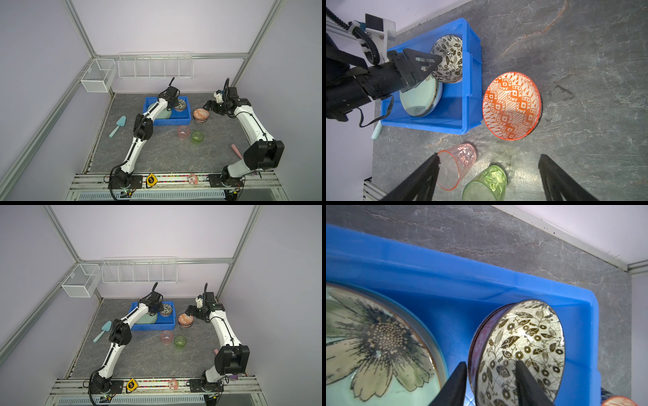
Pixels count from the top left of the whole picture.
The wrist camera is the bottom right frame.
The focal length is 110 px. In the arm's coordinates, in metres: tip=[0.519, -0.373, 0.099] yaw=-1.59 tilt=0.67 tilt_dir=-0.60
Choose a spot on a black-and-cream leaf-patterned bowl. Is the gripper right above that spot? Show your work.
Black-and-cream leaf-patterned bowl: pixel (526, 344)
Where the gripper would land: (468, 346)
Error right in the picture ≈ 0.075 m
Error up in the picture ≈ 0.003 m
Picture right, in the arm's axes = (cos(yaw), sin(yaw)) = (cos(-1.59), sin(-1.59)) = (-0.019, -1.000)
Picture up, in the arm's axes = (-sin(yaw), cos(yaw)) = (1.000, -0.019)
Move = error right · picture right + error up · picture up = 0.075 · (-0.019, -1.000) + 0.003 · (1.000, -0.019) = (0.002, -0.075) m
Goal = tip + move = (0.519, -0.373) + (0.002, -0.075) = (0.521, -0.448) m
Distance to move = √(0.002² + (-0.075)²) = 0.075 m
Lined up (within 0.02 m)? 0.075 ≥ 0.02, so no
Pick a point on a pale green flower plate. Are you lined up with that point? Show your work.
Pale green flower plate: pixel (369, 344)
Where the gripper would land: (468, 346)
Error right in the picture ≈ -0.090 m
Error up in the picture ≈ 0.019 m
Picture right, in the arm's axes = (cos(yaw), sin(yaw)) = (cos(-1.59), sin(-1.59)) = (-0.019, -1.000)
Picture up, in the arm's axes = (-sin(yaw), cos(yaw)) = (1.000, -0.019)
Move = error right · picture right + error up · picture up = -0.090 · (-0.019, -1.000) + 0.019 · (1.000, -0.019) = (0.021, 0.090) m
Goal = tip + move = (0.519, -0.373) + (0.021, 0.090) = (0.540, -0.283) m
Distance to move = √(0.021² + 0.090²) = 0.092 m
Lined up (within 0.02 m)? 0.092 ≥ 0.02, so no
